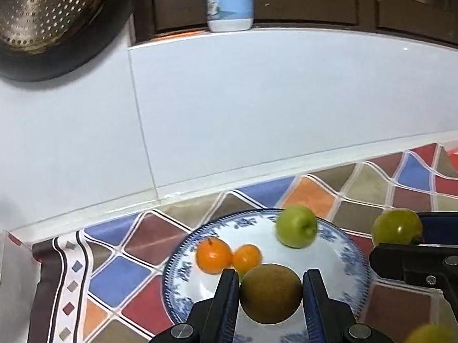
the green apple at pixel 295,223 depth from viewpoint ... 31.9 centimeters.
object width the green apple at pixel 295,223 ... 4.8 centimeters.
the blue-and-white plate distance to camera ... 30.2 centimeters.
